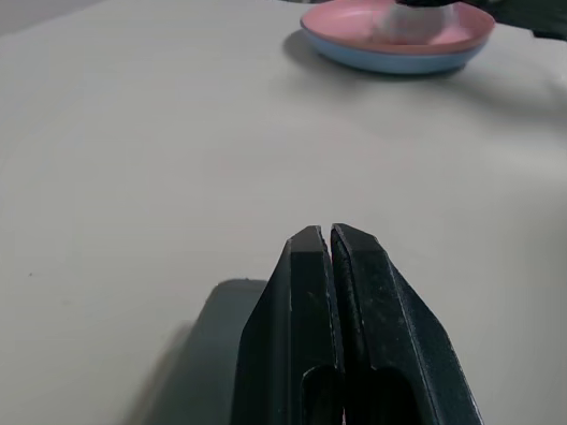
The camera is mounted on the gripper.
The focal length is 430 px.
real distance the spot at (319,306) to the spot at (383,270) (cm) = 1.4
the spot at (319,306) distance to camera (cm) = 6.6
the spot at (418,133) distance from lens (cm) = 30.4
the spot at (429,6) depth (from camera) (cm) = 40.6
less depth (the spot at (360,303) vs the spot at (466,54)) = spot at (360,303)
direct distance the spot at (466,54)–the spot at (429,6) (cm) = 6.9
